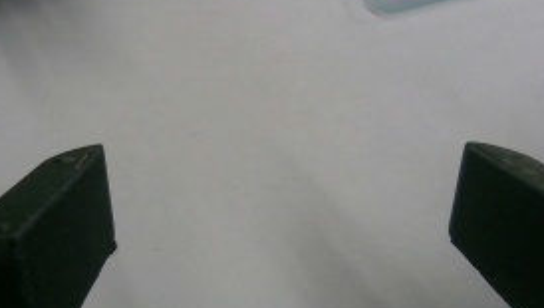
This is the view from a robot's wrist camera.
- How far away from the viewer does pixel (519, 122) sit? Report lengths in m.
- 0.181 meters.
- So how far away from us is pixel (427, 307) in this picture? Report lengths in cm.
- 14.6 centimeters.
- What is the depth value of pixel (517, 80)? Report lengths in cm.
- 19.3 centimeters.
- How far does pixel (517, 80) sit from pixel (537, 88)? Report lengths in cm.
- 0.8 centimeters.
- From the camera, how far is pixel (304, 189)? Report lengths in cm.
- 18.3 centimeters.
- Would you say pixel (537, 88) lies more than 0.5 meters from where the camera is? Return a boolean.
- False
